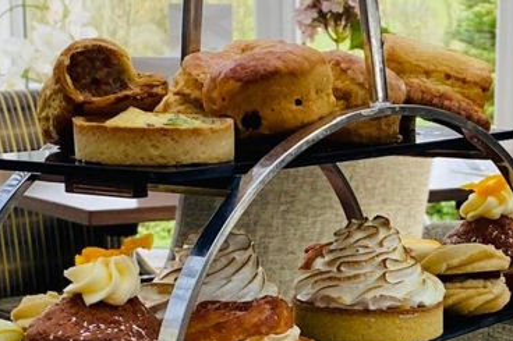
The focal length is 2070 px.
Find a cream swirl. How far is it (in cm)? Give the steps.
Location: (365, 272)
Endpoints: (301, 267), (442, 284)
Apparent size = √((442 - 301)² + (284 - 267)²) = 142 px
Actual size ≈ 8.0 cm
Distance = focal length × actual size / apparent size = 2070 × 8.0 / 142 = 116.6 cm
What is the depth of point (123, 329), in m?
1.009
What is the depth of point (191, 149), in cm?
99.5
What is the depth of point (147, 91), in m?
1.096
